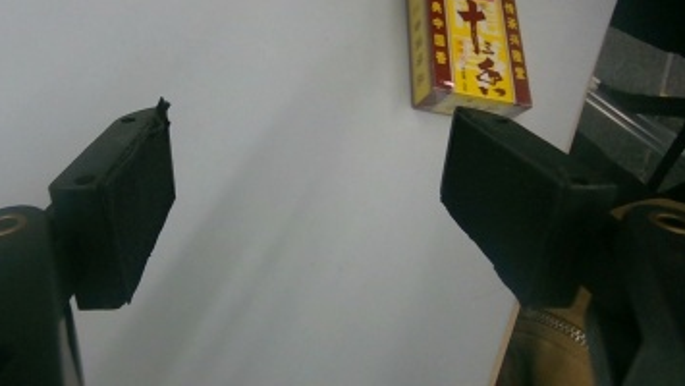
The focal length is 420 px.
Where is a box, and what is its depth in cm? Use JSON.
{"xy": [467, 58], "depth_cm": 22.3}
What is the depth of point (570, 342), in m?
0.233
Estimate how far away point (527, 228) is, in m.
0.080
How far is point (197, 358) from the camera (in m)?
0.167
